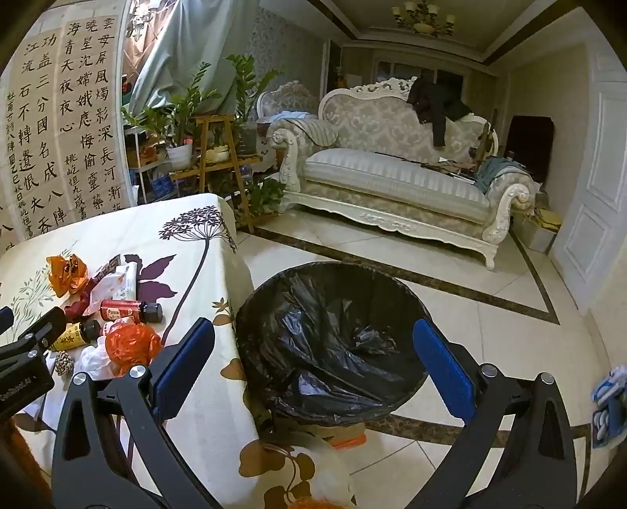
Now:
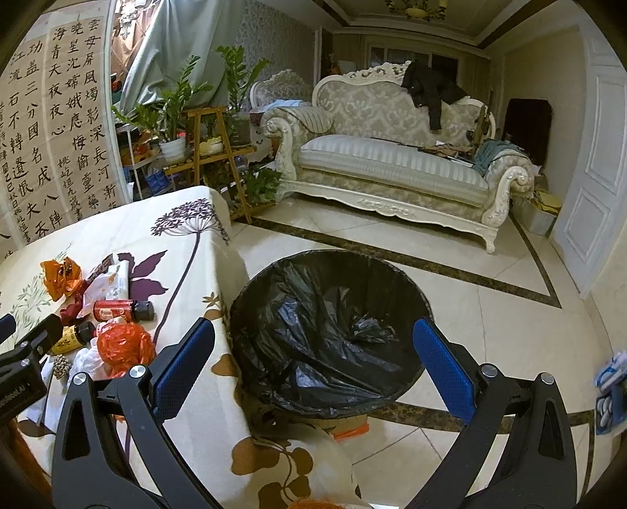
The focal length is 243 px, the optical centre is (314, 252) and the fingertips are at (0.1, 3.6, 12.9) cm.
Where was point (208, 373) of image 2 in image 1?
[217, 376]
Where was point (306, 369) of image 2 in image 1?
[309, 377]
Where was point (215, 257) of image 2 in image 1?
[224, 264]
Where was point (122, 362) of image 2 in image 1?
[130, 362]
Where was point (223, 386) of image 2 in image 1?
[233, 389]
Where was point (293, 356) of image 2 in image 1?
[296, 365]
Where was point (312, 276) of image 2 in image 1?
[316, 287]
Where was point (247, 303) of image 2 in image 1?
[252, 311]
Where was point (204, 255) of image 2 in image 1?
[213, 261]
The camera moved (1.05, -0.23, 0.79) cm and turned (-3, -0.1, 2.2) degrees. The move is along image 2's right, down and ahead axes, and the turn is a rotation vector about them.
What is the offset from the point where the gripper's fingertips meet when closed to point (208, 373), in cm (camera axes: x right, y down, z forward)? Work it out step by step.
Same point in image 1: (217, 376)
Lens distortion: too large to triangulate
Depth by eye ≈ 16.0 cm
Right of the camera ≈ -8.3 cm
Down from the camera ≈ 9.5 cm
From the fingertips = (right, down, depth) - fingertips = (-8.3, 9.5, 16.0) - (0.1, 3.6, 12.9) = (-8.4, 5.9, 3.1) cm
Between the fingers? no
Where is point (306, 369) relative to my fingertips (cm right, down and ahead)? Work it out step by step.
Same point in image 1: (309, 377)
Lens distortion: small
Corrected for the turn = (309, 377) rotated by (3, 0.1, -2.2) degrees = (314, 361)
Parallax in x = 314 - 306 = 8 px, too small to triangulate
Depth by eye ≈ 29.4 cm
Right of the camera ≈ -1.0 cm
Down from the camera ≈ 15.4 cm
From the fingertips = (right, down, depth) - fingertips = (-1.0, 15.4, 29.4) - (0.1, 3.6, 12.9) = (-1.1, 11.8, 16.5) cm
Between the fingers? no
